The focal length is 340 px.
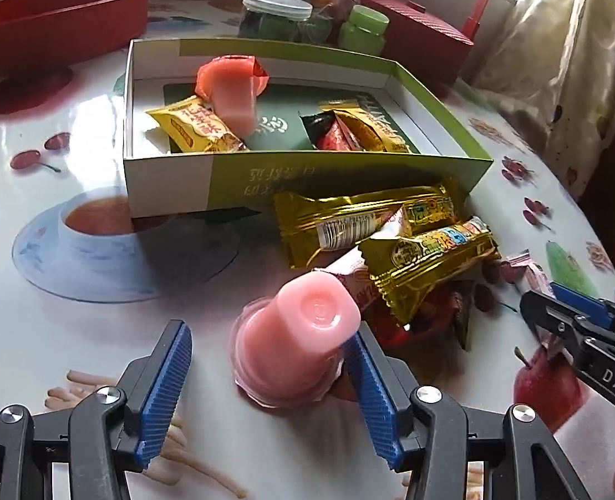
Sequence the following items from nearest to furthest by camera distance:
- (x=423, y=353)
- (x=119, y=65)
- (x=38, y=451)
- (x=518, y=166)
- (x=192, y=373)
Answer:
(x=38, y=451) → (x=192, y=373) → (x=423, y=353) → (x=119, y=65) → (x=518, y=166)

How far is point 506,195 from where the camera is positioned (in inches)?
10.80

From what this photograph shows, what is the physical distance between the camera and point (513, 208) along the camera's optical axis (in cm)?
26.4

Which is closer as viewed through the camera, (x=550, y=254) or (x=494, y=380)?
(x=494, y=380)

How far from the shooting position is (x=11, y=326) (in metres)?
0.097

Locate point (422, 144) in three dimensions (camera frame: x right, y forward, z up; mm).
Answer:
(99, 270, 88)

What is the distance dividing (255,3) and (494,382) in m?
0.349

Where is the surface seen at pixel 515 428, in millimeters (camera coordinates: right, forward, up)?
(53, 64, -43)

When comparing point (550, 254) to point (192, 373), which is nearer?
point (192, 373)

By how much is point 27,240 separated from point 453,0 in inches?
32.09

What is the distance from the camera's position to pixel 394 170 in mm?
186

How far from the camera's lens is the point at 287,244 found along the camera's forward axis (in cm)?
15.3

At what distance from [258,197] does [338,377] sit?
93 millimetres

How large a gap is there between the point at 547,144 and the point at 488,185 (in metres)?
0.507

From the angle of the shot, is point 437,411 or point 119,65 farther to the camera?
point 119,65

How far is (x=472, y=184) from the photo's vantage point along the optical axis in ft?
0.784

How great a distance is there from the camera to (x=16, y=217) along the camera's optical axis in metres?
0.124

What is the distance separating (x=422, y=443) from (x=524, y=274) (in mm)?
187

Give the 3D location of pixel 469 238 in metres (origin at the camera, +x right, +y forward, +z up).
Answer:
(0.083, 0.160, 0.005)

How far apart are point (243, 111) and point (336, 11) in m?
0.302

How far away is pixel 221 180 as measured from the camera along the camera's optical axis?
0.486ft

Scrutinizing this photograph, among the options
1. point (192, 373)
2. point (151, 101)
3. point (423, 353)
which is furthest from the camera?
point (151, 101)

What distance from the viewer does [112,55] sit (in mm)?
239
